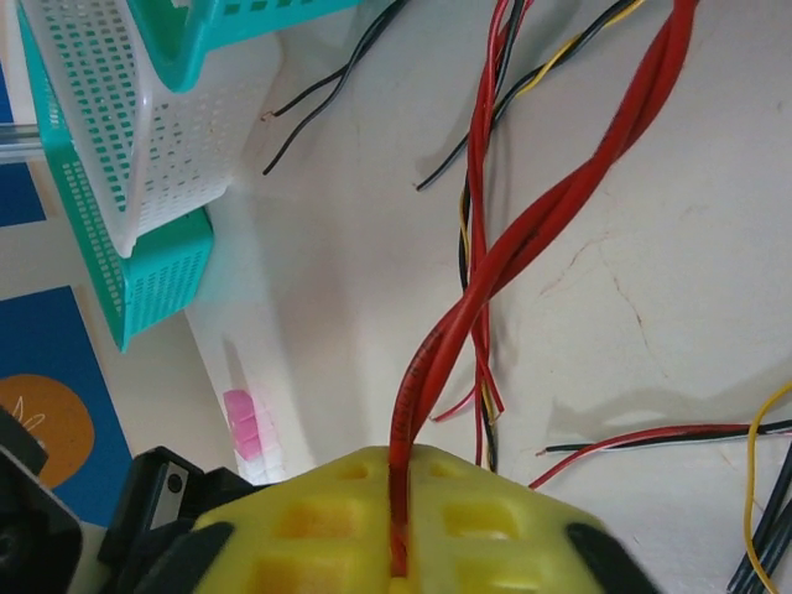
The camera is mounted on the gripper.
From the wrist camera view, is the white basket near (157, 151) on the gripper's left side? Reply YES or NO.
YES
How far away does the white basket sit from the point where this was shot?
~29.5 cm
End effector frame, image vertical: up or down toward the white basket?
Up
